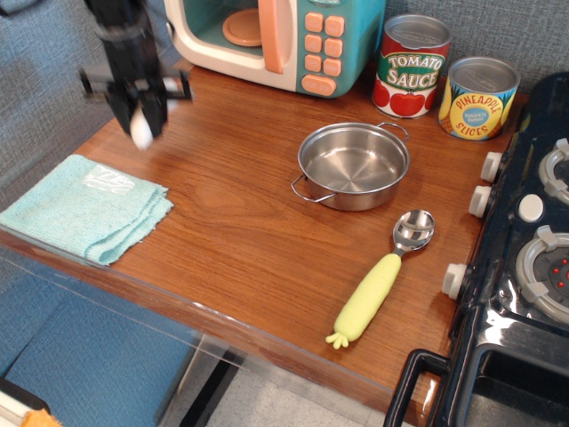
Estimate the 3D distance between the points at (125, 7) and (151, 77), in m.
0.064
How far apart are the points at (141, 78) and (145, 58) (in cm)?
1.8
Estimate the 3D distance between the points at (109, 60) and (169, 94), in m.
0.057
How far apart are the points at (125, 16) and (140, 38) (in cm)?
2.8
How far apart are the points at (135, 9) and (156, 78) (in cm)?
5.8
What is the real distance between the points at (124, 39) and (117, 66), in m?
0.033
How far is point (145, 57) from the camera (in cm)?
46.5
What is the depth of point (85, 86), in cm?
48.6
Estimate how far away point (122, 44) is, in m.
0.441
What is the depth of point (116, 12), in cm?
42.1
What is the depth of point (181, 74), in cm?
46.6
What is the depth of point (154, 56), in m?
0.486
